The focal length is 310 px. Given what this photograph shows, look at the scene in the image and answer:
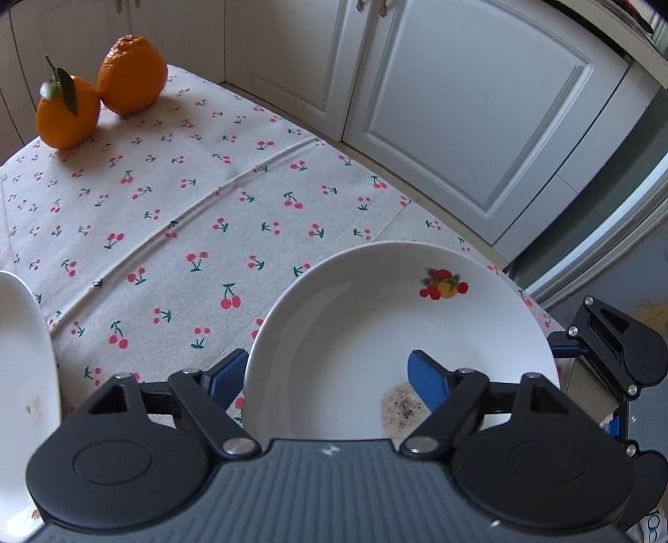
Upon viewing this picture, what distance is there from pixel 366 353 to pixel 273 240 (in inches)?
3.81

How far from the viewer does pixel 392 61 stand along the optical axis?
640 mm

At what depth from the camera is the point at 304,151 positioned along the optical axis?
25.4cm

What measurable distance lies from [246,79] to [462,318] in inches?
48.37

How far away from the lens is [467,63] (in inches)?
20.75

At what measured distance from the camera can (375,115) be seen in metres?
0.802

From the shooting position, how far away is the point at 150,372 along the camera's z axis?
0.148 metres

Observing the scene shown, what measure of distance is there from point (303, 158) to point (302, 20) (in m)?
0.787

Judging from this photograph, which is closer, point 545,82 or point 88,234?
point 88,234

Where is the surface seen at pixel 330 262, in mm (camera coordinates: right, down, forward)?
(0, -9, 153)

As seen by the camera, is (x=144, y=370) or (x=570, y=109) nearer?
(x=144, y=370)

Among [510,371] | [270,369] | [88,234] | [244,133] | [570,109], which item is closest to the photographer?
[270,369]

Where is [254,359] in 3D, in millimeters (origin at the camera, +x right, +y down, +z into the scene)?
(-31, 32, 124)

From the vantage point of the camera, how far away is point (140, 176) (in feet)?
0.704

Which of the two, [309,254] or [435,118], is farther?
[435,118]

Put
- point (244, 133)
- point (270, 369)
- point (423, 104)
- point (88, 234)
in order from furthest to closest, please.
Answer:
point (423, 104) > point (244, 133) > point (88, 234) > point (270, 369)

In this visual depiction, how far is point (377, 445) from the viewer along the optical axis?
6.0 centimetres

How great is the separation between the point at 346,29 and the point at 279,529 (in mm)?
925

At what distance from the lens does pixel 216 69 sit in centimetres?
100.2

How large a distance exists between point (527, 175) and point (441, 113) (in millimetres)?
265

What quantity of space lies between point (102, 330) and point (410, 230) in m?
0.225

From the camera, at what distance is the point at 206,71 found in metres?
0.969

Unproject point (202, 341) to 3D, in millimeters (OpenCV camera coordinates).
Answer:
(-73, 34, 163)
